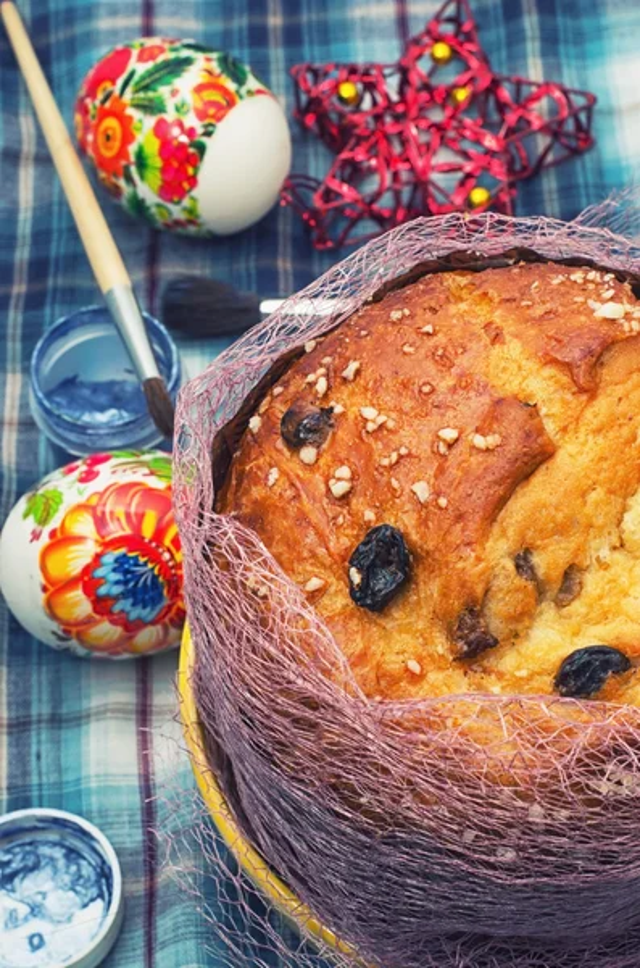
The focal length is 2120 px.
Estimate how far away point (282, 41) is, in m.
0.607
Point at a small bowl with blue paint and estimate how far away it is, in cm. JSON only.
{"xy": [95, 384], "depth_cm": 55.8}
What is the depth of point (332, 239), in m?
0.581
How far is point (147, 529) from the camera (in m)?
0.498
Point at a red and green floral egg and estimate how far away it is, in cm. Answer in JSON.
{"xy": [184, 136], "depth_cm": 54.1}
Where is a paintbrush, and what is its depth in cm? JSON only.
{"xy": [223, 307], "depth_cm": 56.2}
